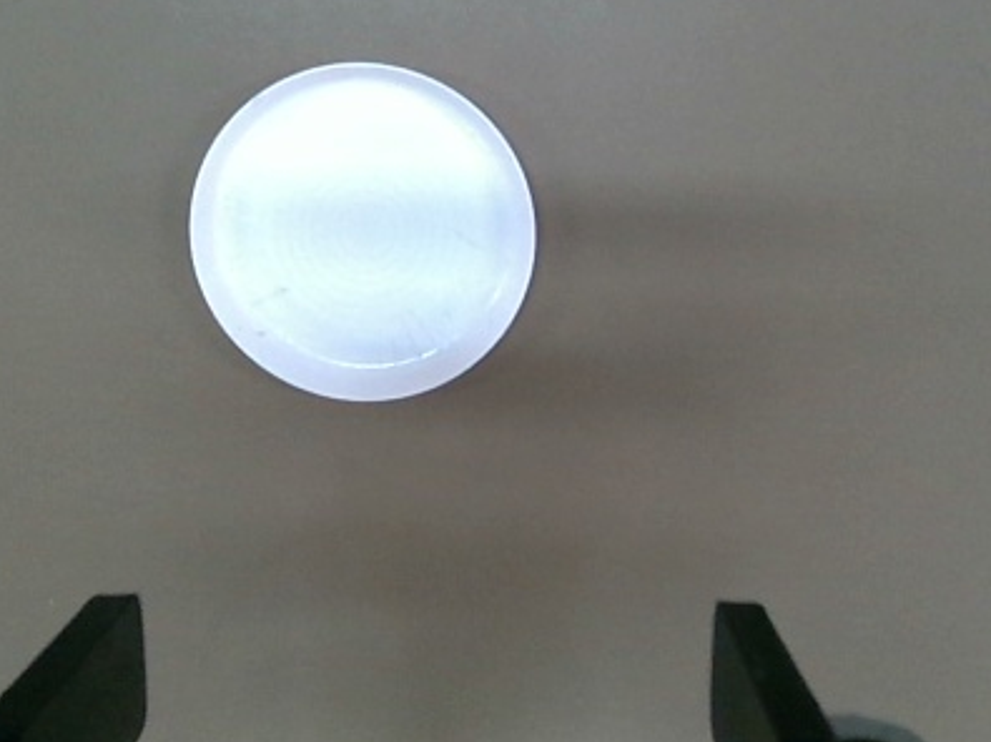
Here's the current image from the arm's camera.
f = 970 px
the white plate width (real) (centimetres): 18.4
